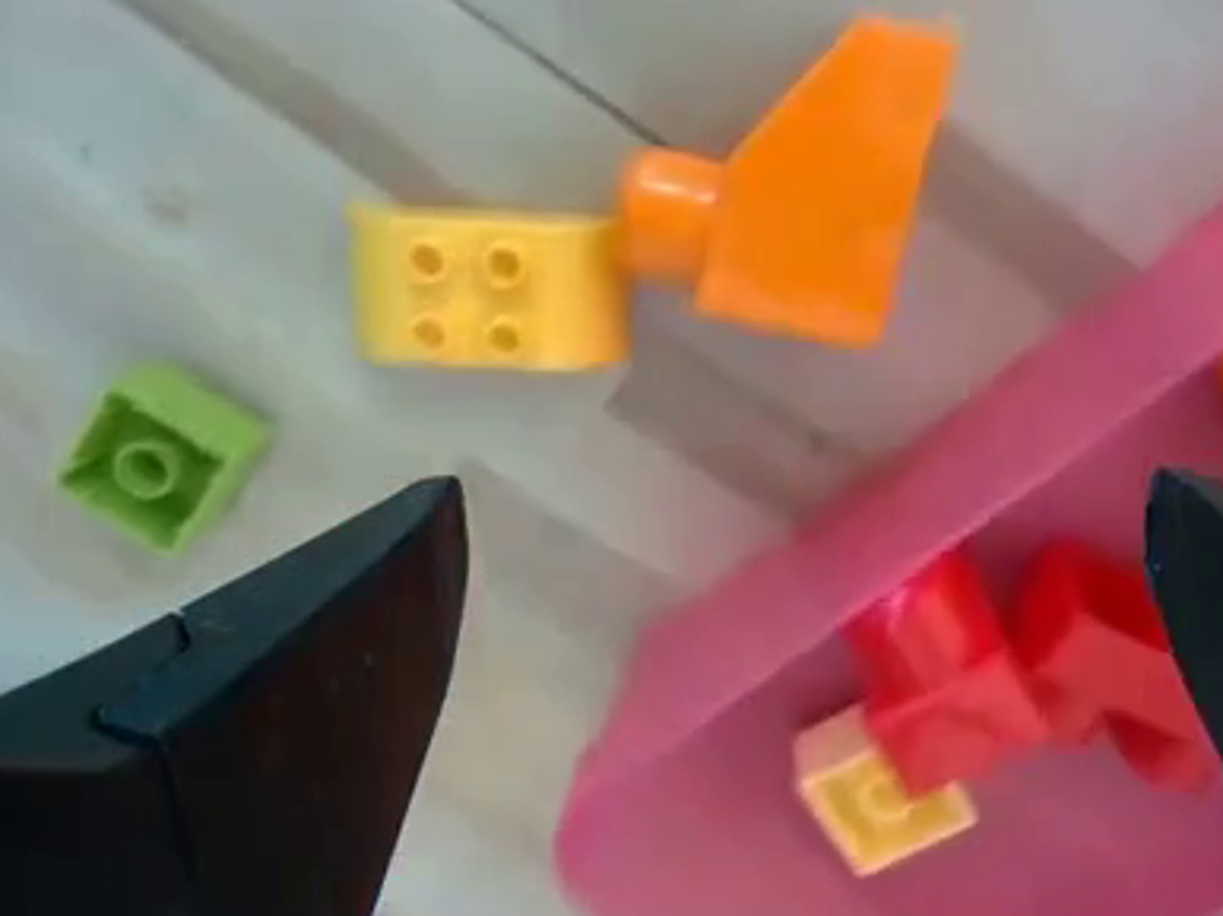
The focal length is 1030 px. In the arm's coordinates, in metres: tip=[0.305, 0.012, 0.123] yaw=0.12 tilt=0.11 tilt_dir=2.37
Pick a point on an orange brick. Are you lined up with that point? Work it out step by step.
Orange brick: at (803, 191)
Where the gripper would land: (821, 313)
Offset right in the picture ≈ -0.004 m
Offset up in the picture ≈ 0.024 m
Picture right, in the arm's axes = (cos(yaw), sin(yaw)) = (cos(0.12), sin(0.12)) = (0.993, 0.120)
Picture up, in the arm's axes = (-sin(yaw), cos(yaw)) = (-0.120, 0.993)
Move = offset right × picture right + offset up × picture up = -0.004 × (0.993, 0.120) + 0.024 × (-0.120, 0.993) = (-0.007, 0.023) m
Goal = tip + move = (0.305, 0.012) + (-0.007, 0.023) = (0.298, 0.035) m
Distance to move = √((-0.007)² + 0.023²) = 0.024 m
Lined up (within 0.02 m)? 0.024 ≥ 0.02, so no
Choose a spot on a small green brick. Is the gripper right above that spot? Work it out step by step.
Small green brick: at (166, 454)
Where the gripper would land: (821, 313)
Offset right in the picture ≈ -0.145 m
Offset up in the picture ≈ -0.036 m
Picture right, in the arm's axes = (cos(yaw), sin(yaw)) = (cos(0.12), sin(0.12)) = (0.993, 0.120)
Picture up, in the arm's axes = (-sin(yaw), cos(yaw)) = (-0.120, 0.993)
Move = offset right × picture right + offset up × picture up = -0.145 × (0.993, 0.120) + (-0.036) × (-0.120, 0.993) = (-0.140, -0.053) m
Goal = tip + move = (0.305, 0.012) + (-0.140, -0.053) = (0.165, -0.041) m
Distance to move = √((-0.140)² + (-0.053)²) = 0.150 m
Lined up (within 0.02 m)? 0.150 ≥ 0.02, so no
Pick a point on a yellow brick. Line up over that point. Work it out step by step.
Yellow brick: at (486, 293)
Where the gripper would land: (821, 313)
Offset right in the picture ≈ -0.070 m
Offset up in the picture ≈ 0.001 m
Picture right, in the arm's axes = (cos(yaw), sin(yaw)) = (cos(0.12), sin(0.12)) = (0.993, 0.120)
Picture up, in the arm's axes = (-sin(yaw), cos(yaw)) = (-0.120, 0.993)
Move = offset right × picture right + offset up × picture up = -0.070 × (0.993, 0.120) + 0.001 × (-0.120, 0.993) = (-0.070, -0.007) m
Goal = tip + move = (0.305, 0.012) + (-0.070, -0.007) = (0.235, 0.005) m
Distance to move = √((-0.070)² + (-0.007)²) = 0.070 m
Lined up to begin with (within 0.02 m)? 0.070 ≥ 0.02, so no
